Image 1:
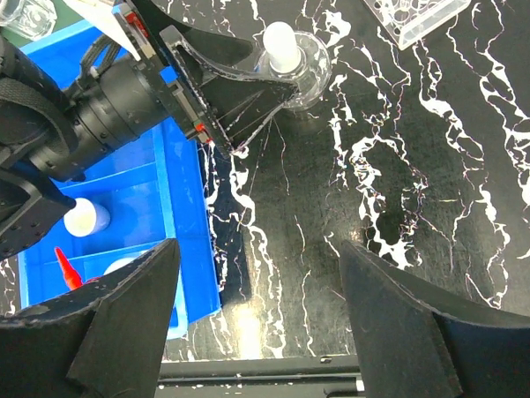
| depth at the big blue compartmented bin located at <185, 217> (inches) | 13.9 |
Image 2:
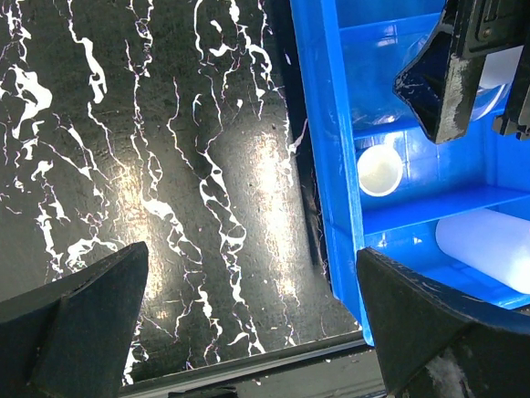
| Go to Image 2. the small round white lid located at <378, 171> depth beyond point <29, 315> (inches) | 9.7 |
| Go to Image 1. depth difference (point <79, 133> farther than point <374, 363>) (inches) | 5.7 |
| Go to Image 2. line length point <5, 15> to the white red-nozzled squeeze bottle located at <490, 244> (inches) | 17.5 |
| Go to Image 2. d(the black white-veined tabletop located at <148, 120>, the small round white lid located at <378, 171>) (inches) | 8.2 |
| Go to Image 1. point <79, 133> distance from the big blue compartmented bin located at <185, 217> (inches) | 5.3 |
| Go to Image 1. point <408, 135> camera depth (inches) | 13.8 |
